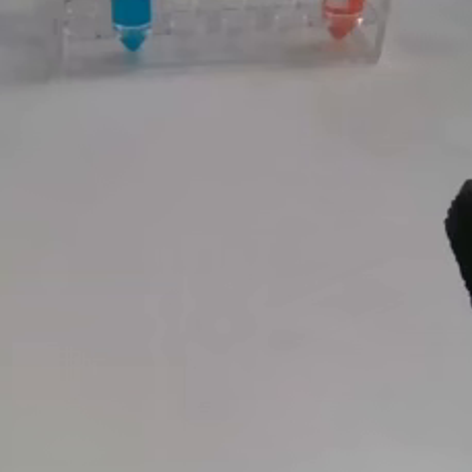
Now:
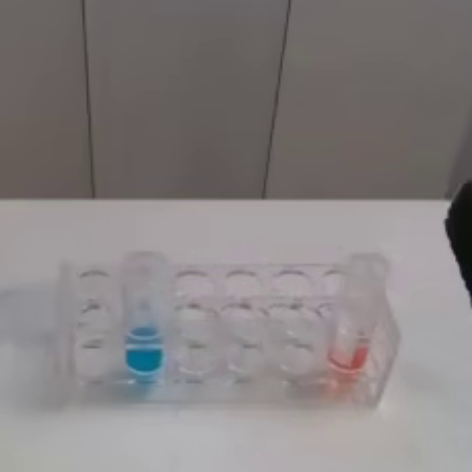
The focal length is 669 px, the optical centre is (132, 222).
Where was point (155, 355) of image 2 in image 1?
[143, 4]
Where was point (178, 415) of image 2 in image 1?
[170, 79]
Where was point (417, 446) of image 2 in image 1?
[420, 83]
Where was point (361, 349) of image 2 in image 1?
out of view
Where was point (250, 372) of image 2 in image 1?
[243, 27]
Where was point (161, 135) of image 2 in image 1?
hidden
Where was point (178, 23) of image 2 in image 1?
out of view
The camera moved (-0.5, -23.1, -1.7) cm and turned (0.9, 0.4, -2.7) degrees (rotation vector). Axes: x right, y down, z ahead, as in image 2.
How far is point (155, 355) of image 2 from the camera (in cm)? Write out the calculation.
Same point in image 1: (143, 4)
Lens distortion: small
With the camera's turn undone = (143, 4) rotated by (-0.9, -0.4, 2.7) degrees = (148, 16)
Parallax in y = 16 − 355 = -339 px
Pixels from centre = 16 − 222 = -206 px
Depth = (focal length × move down − pixels from centre × move ahead) / parallax = (669 × (-23.1) − (-206) × (-1.7)) / (-339) = (-15453.9 − 350.2) / (-339) = -15804.1 / (-339) = 46.6 cm
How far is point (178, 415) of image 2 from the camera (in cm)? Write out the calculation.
Same point in image 1: (170, 79)
Lens distortion: small
With the camera's turn undone = (170, 79) rotated by (-0.9, -0.4, 2.7) degrees = (172, 92)
Parallax in y = 92 − 415 = -323 px
Pixels from centre = 92 − 222 = -130 px
Depth = (focal length × move down − pixels from centre × move ahead) / parallax = (669 × (-23.1) − (-130) × (-1.7)) / (-323) = (-15453.9 − 221) / (-323) = -15674.9 / (-323) = 48.5 cm
